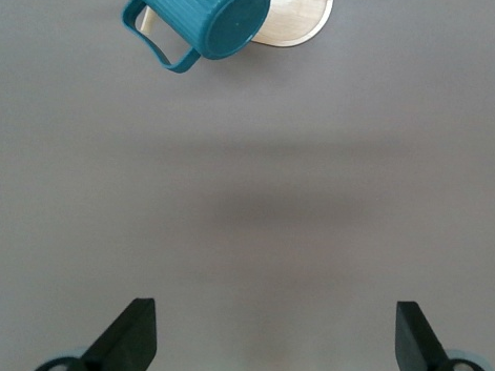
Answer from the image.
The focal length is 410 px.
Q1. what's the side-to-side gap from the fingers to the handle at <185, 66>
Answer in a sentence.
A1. Measured left/right from the fingertips, the handle at <185, 66> sits 4.1 inches left.

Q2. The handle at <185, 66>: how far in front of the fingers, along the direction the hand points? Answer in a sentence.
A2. Depth-wise, along the approach, the handle at <185, 66> lies in front of the fingers by 9.4 inches.

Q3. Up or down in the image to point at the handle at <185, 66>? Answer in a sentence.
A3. From the wrist cam's viewpoint, getting the tool on the handle at <185, 66> means going up.

